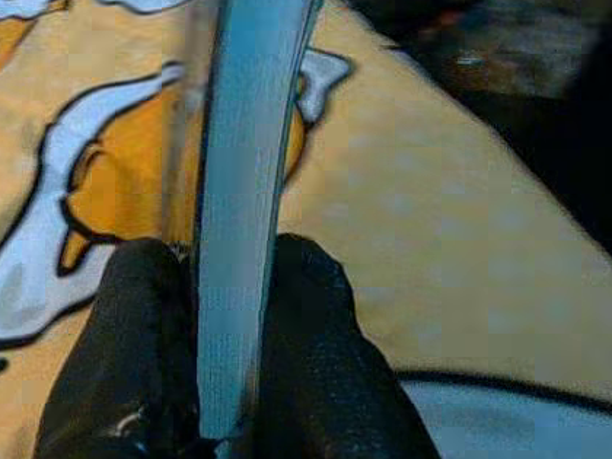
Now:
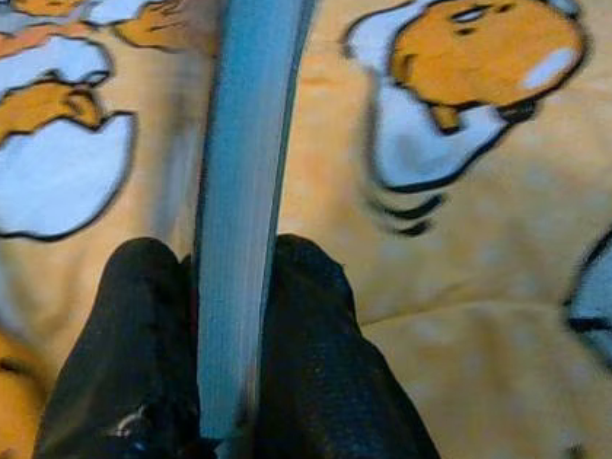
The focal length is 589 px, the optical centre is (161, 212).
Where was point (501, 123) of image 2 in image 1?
hidden
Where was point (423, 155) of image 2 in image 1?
[19, 298]
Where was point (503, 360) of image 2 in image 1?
out of view
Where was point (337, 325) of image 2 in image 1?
on the gripper
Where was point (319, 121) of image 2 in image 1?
out of view
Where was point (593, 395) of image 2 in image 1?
out of view
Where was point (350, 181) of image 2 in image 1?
out of view
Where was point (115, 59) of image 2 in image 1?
out of view
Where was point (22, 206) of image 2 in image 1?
out of view
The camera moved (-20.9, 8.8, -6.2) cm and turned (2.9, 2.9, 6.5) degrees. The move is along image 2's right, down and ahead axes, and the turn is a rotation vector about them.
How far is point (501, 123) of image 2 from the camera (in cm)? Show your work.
Match in image 1: hidden, so can't triangulate
Estimated depth ~ 31.7 cm
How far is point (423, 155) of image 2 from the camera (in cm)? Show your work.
Match in image 1: (19, 298)
Lens distortion: small
With the camera's turn undone = (19, 298) rotated by (-2.9, -2.9, -6.5) degrees = (-2, 348)
Shift in x = -2 - 423 = -425 px
Pixels from centre = -2 - 161 = -163 px
Depth = (focal length * move right - pixels from centre * move ahead) / shift = (589 * (-20.9) - (-163) * (-6.2)) / (-425) = (-12310.1 - 1010.6) / (-425) = -13320.7 / (-425) = 31.3 cm
